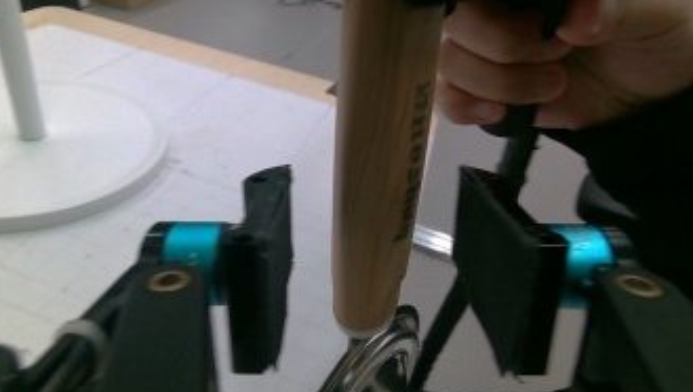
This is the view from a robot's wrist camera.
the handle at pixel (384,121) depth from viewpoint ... 11.1cm.
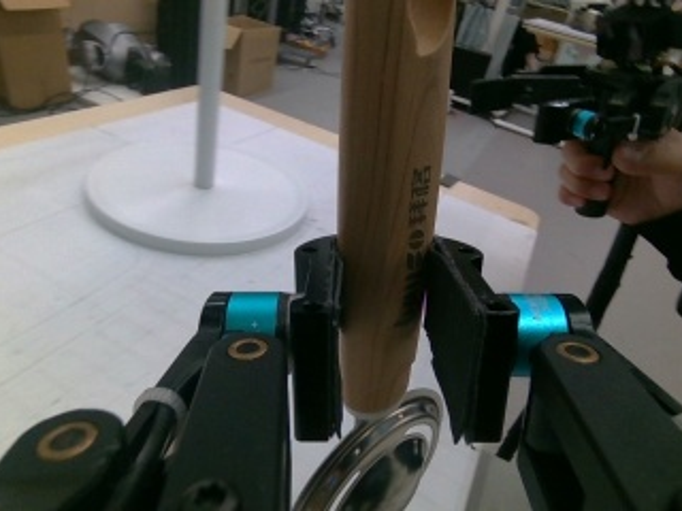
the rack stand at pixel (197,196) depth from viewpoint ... 43.5cm.
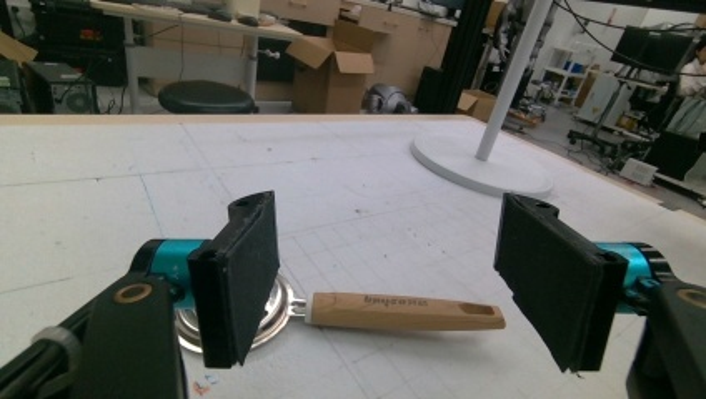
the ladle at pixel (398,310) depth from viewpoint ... 22.1cm.
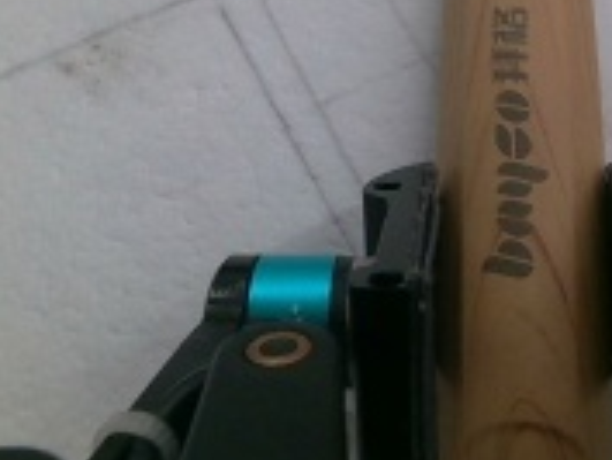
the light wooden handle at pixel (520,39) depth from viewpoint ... 9.2cm.
